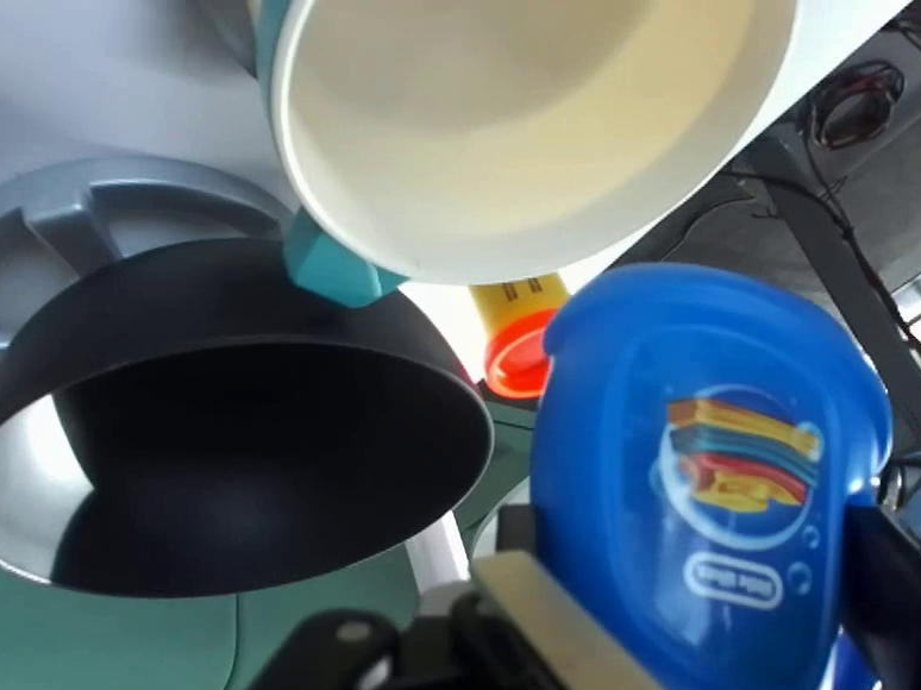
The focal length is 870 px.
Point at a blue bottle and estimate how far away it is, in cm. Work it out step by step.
Pixel: (715, 424)
Edge pixels: (532, 493), (843, 513)
Size in pixels = √((843 − 532)² + (513 − 493)²) = 312 px
Actual size ≈ 5.3 cm
Distance = focal length × actual size / size in pixels = 870 × 5.3 / 312 = 14.8 cm
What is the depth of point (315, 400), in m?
0.345
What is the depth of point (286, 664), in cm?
10.2
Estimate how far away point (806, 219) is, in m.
1.830
